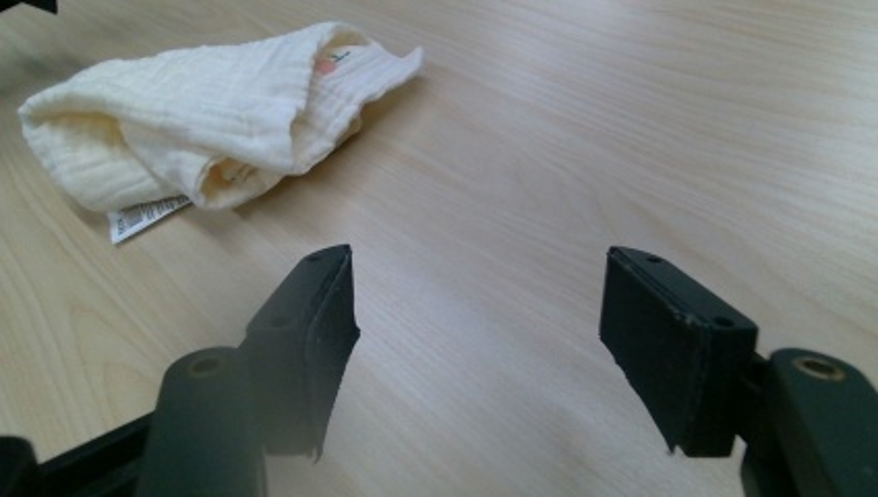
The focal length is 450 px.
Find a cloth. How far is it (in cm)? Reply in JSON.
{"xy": [199, 121], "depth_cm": 19.4}
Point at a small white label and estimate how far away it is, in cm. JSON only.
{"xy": [135, 218], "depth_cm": 22.5}
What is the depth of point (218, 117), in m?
0.195
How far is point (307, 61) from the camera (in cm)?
21.2
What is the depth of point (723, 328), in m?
0.068
